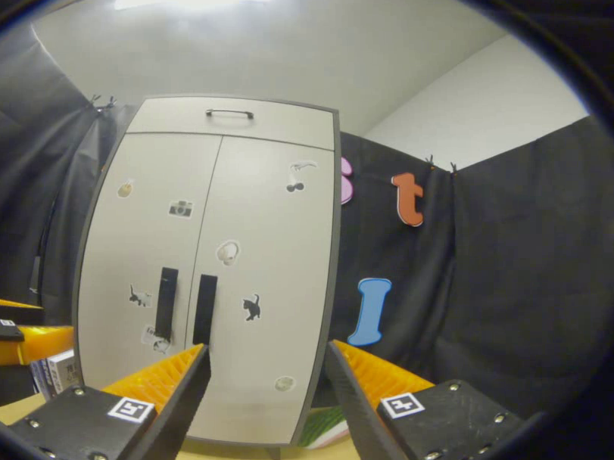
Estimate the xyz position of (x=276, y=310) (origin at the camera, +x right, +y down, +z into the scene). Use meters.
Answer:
(-0.052, 0.167, 0.417)

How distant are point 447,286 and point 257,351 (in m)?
0.970

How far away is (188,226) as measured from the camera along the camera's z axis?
1.347 feet

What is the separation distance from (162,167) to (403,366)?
1217 millimetres

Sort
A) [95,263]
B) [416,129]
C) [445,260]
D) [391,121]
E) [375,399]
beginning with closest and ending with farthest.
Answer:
[375,399] < [95,263] < [445,260] < [416,129] < [391,121]

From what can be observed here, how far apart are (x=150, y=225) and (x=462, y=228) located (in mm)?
1264

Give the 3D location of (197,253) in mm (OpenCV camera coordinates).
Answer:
(-197, 48, 404)

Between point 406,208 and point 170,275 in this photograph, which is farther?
point 406,208

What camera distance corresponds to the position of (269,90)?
1946 millimetres

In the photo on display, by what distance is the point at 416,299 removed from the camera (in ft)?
3.083

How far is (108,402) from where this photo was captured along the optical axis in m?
0.044

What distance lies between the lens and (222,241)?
42.2 cm

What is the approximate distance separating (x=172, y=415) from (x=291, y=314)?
37.9 centimetres

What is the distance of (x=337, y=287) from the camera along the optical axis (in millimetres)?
862

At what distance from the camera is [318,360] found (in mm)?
418

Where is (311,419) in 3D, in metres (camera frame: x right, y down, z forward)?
(0.056, 0.731, 0.595)

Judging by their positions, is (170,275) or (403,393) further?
(170,275)

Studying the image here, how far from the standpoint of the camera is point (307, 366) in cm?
40.7

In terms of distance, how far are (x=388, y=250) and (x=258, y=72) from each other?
6.430ft

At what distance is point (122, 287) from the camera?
345 mm

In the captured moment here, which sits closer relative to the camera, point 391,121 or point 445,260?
point 445,260

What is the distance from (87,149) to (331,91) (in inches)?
81.47

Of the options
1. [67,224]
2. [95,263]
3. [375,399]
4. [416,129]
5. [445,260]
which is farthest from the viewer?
[416,129]
